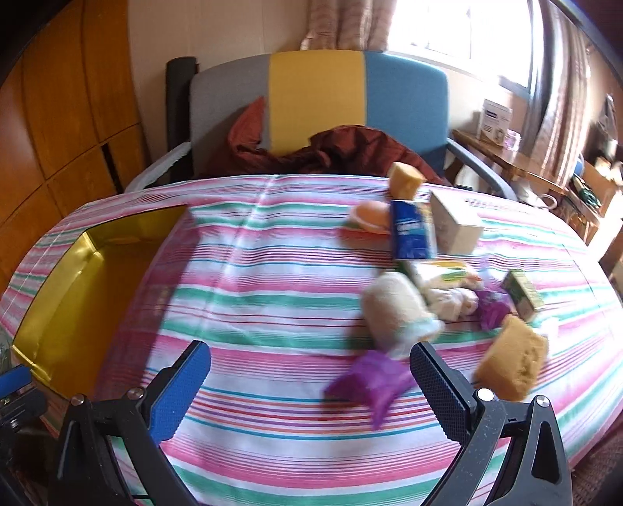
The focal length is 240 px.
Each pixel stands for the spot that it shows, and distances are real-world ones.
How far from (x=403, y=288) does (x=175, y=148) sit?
105.6 cm

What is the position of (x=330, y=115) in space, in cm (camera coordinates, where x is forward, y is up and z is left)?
(78.7, 61.0, -8.1)

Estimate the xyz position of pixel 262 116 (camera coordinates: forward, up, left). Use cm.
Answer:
(78.0, 60.4, 18.5)

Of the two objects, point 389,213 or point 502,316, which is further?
point 389,213

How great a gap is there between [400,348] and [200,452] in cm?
17.7

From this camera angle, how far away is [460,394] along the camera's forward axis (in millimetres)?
62

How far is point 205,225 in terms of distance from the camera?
13.02 inches

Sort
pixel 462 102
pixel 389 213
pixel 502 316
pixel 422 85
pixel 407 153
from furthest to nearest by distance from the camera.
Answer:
1. pixel 462 102
2. pixel 422 85
3. pixel 407 153
4. pixel 389 213
5. pixel 502 316

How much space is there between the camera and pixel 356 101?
0.747 meters

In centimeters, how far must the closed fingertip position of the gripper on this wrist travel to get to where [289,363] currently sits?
7.2

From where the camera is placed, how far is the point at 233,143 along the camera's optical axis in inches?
26.46

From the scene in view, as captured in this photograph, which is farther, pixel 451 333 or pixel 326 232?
pixel 326 232

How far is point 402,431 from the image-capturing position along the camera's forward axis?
0.142 metres

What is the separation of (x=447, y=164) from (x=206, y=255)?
1381 mm

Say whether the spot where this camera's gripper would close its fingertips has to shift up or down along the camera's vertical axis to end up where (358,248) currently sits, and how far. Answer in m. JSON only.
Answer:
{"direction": "up", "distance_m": 0.065}

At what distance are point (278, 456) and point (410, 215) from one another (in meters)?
0.276

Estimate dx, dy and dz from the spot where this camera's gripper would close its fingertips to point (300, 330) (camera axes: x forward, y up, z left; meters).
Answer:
(0.081, -0.016, 0.010)

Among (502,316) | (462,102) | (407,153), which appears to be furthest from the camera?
(462,102)

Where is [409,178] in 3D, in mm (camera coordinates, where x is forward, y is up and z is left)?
(340, 149, -160)

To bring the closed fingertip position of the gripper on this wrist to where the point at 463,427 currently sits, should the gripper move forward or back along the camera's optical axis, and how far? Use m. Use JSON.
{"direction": "back", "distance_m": 0.076}

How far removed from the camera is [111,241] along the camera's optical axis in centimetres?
32.1

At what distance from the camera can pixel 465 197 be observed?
1.368 feet

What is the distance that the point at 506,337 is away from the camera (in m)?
0.147

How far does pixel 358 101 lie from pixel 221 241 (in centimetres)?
82.4

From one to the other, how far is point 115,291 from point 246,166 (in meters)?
0.534

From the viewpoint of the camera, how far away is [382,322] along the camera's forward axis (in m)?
0.186

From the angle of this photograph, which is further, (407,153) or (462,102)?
(462,102)
